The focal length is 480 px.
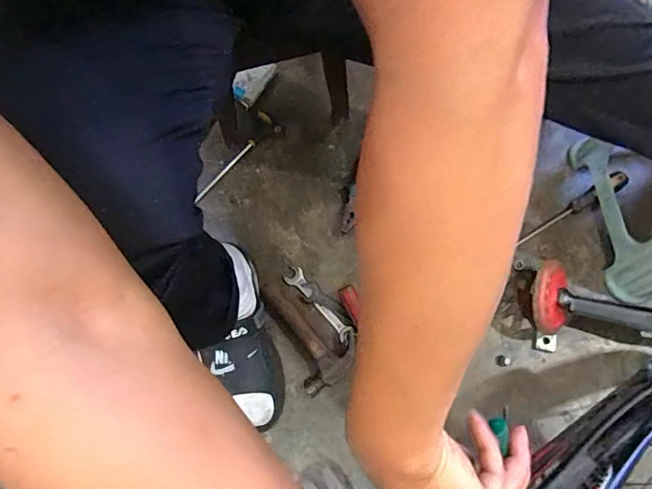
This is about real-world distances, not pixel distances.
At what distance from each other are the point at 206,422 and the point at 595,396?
26.14 inches

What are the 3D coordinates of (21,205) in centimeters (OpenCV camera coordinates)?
(-11.0, -1.4, 17.4)

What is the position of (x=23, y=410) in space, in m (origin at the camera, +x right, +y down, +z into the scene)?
(-0.105, 0.057, 0.167)

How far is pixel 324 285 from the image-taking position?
738 mm

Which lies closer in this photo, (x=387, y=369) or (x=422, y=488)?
(x=387, y=369)

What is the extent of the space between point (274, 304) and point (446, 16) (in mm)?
604

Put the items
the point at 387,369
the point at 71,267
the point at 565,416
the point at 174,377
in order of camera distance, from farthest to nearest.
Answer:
the point at 565,416 > the point at 387,369 > the point at 174,377 > the point at 71,267

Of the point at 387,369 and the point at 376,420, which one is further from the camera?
the point at 376,420

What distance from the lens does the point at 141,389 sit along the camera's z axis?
194 mm

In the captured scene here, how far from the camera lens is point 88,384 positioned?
0.18 m

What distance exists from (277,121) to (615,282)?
0.60 metres

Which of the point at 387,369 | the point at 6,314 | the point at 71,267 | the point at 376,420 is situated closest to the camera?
the point at 6,314

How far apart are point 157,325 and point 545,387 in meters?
0.66

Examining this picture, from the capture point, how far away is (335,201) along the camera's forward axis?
30.74 inches

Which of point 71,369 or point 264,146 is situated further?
point 264,146

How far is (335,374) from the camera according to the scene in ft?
2.22

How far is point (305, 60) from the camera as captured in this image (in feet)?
2.75

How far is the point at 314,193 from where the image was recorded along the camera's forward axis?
31.03 inches

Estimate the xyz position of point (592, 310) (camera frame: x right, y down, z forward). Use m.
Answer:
(0.384, 0.095, 0.695)

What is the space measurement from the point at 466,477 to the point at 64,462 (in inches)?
9.48

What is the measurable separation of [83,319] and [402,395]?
6.20 inches

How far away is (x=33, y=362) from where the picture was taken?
0.558ft

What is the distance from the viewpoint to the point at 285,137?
32.66 inches
